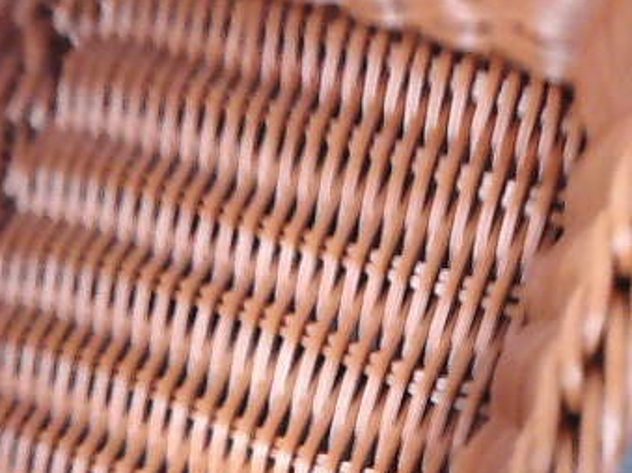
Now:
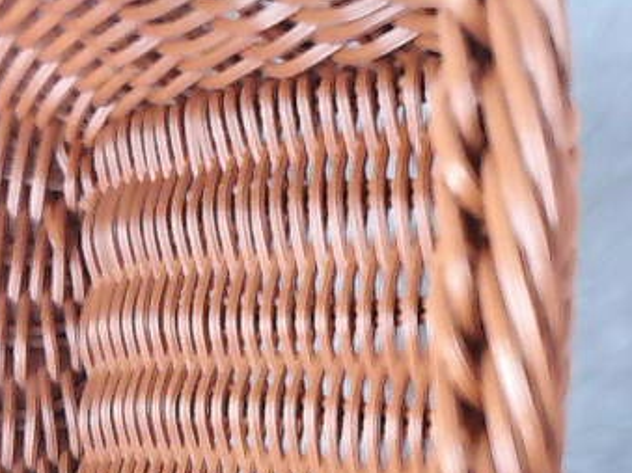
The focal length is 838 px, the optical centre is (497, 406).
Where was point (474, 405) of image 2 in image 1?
moved
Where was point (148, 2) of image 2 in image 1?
out of view
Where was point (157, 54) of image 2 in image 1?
out of view
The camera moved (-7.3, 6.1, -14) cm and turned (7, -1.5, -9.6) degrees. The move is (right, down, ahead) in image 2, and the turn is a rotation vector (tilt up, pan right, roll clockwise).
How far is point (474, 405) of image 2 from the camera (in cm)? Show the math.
Same point in image 1: it moved, so can't triangulate
Estimated depth: about 9.8 cm
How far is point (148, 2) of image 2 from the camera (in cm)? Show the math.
Same point in image 1: out of view, so can't triangulate
Estimated depth: about 20.3 cm
